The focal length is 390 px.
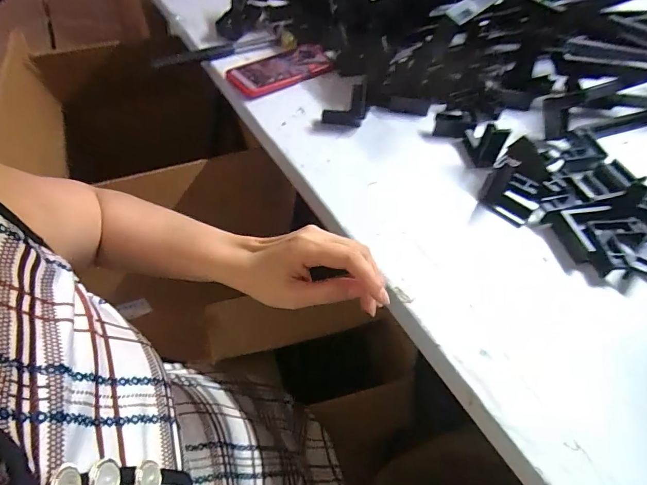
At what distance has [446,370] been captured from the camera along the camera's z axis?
0.34 m

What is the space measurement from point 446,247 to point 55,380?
356 mm

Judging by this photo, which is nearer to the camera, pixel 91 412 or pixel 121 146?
pixel 91 412

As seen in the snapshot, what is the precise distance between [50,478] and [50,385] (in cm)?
4.7

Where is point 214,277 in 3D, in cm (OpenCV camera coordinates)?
(-10.2, 3.2, 36.3)

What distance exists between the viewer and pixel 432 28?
560 millimetres

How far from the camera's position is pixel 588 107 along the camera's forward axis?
0.56 metres

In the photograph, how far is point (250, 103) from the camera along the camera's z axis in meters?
0.57

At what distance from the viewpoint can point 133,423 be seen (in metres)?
0.27

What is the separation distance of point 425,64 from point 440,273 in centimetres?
34.9

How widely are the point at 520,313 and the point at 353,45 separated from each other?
0.46m

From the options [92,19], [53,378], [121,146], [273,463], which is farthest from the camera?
[92,19]

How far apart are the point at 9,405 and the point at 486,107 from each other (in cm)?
59.1

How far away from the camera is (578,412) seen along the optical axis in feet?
1.03

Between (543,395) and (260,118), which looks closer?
(543,395)

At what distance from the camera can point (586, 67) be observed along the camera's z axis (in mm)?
571

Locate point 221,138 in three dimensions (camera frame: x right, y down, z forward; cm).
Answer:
(-27.8, -28.4, 106.4)

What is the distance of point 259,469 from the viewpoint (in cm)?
41.9

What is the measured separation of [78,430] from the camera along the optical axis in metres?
0.22

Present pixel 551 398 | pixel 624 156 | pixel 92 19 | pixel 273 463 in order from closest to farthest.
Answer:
pixel 551 398 → pixel 273 463 → pixel 624 156 → pixel 92 19

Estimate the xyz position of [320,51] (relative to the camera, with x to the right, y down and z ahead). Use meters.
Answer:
(-0.006, -0.323, 0.661)

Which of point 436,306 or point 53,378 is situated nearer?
point 53,378

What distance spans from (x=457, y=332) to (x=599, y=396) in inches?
4.80
